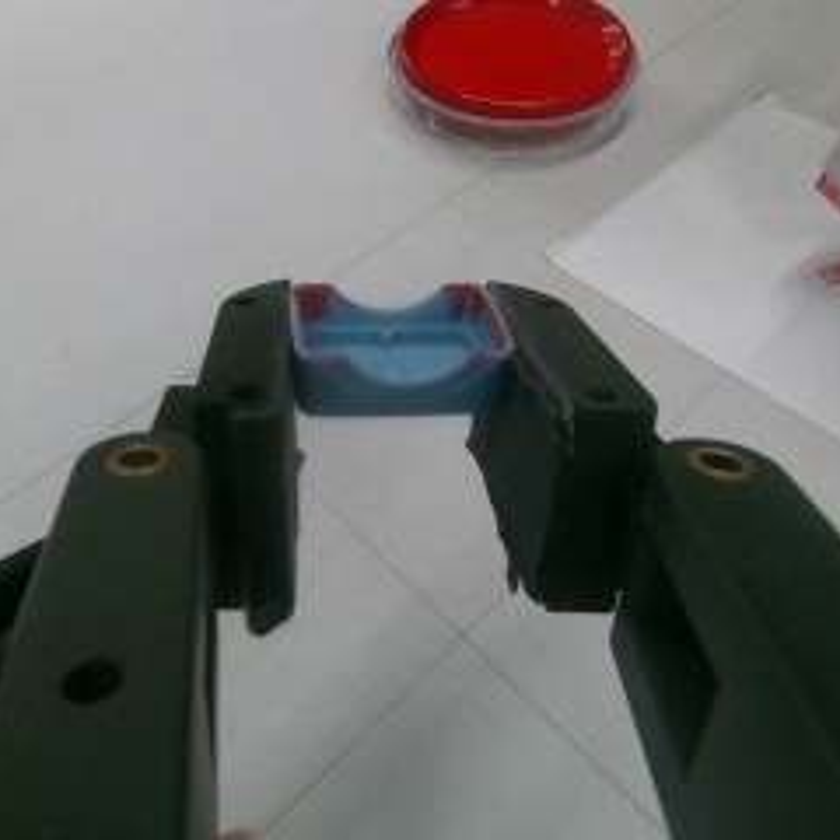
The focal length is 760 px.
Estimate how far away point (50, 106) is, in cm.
25.8
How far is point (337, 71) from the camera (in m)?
0.265
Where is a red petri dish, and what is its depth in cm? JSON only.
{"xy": [512, 68], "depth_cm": 24.1}
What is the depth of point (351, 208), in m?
0.224
